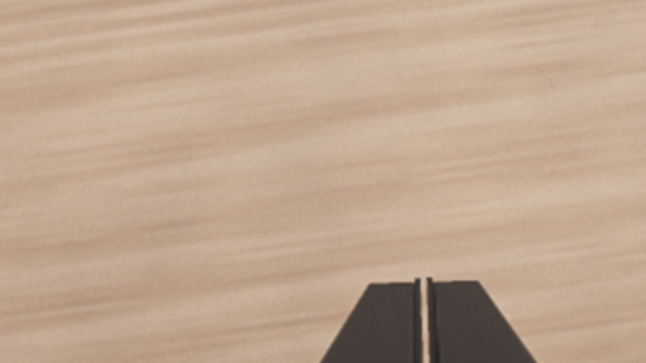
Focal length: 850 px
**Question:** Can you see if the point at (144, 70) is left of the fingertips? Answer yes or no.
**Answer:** yes

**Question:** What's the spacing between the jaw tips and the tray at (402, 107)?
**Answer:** Roughly 6.3 cm.

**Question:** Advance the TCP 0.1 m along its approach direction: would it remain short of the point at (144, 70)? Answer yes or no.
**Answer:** no

